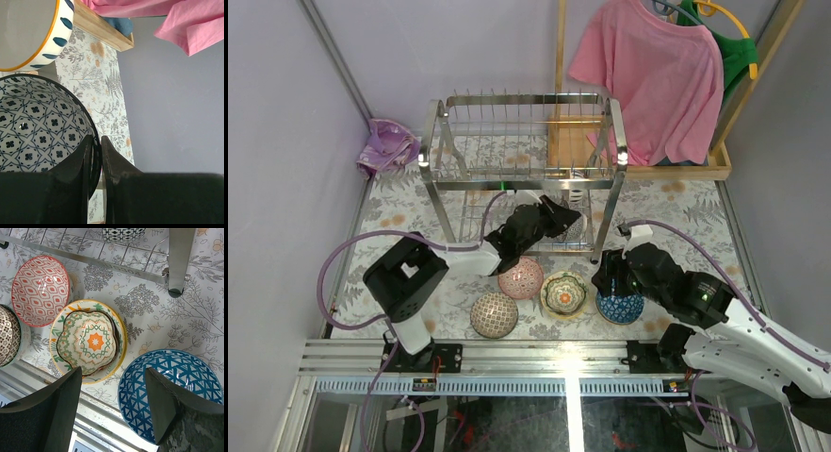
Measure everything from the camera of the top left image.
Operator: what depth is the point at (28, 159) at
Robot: 17.5 centimeters
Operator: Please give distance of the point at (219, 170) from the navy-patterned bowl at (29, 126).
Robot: 60.9 centimeters
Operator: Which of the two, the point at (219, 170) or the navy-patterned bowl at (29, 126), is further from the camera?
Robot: The point at (219, 170)
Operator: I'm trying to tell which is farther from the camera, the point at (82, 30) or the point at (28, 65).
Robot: The point at (82, 30)
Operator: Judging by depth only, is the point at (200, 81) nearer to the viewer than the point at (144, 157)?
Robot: Yes
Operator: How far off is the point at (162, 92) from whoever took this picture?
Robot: 62.4 centimeters
